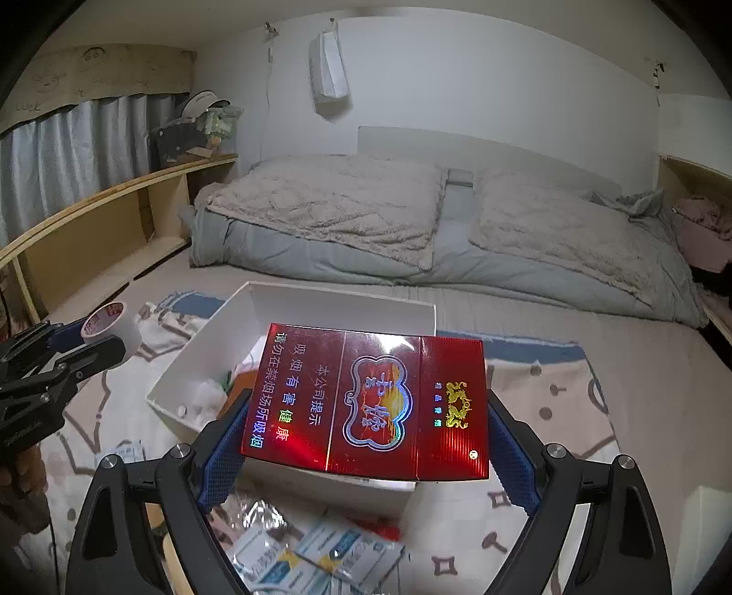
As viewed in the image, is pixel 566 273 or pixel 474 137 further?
pixel 474 137

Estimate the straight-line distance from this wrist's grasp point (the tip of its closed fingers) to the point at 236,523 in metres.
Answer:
0.231

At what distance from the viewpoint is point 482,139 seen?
0.837 meters

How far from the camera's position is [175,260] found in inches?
31.32

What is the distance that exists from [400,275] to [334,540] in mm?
603

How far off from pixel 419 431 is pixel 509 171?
3.233ft

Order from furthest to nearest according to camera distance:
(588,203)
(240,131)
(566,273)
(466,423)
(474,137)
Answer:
(240,131) → (474,137) → (588,203) → (566,273) → (466,423)

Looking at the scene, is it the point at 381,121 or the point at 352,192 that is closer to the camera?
the point at 352,192

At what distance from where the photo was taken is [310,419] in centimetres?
9.0

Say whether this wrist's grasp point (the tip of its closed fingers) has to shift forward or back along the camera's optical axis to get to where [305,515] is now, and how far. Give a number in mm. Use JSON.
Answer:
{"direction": "forward", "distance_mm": 120}

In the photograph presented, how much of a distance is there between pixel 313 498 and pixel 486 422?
24.4 cm

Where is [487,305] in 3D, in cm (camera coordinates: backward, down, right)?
(-65.0, -2.2, 29.4)

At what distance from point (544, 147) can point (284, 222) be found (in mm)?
994

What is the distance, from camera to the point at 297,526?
23.7cm

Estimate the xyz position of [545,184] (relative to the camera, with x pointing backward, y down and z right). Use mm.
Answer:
(-748, -443, 604)

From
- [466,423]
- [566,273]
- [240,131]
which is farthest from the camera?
[240,131]

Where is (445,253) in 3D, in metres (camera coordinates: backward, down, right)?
(-0.701, -0.158, 0.202)

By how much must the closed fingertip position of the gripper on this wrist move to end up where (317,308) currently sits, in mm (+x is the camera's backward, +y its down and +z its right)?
(-307, -47, -80)

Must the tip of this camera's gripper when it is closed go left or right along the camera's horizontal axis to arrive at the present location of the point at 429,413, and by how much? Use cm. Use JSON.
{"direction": "right", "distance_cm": 2.0}

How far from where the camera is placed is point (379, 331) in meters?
0.433

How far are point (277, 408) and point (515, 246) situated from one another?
0.756m

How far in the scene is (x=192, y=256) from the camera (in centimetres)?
72.2

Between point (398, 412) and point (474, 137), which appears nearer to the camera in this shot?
point (398, 412)

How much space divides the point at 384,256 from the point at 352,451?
652mm

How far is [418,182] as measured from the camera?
0.796m

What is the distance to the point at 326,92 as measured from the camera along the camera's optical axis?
74.9 centimetres

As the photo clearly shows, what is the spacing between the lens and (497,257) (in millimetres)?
680
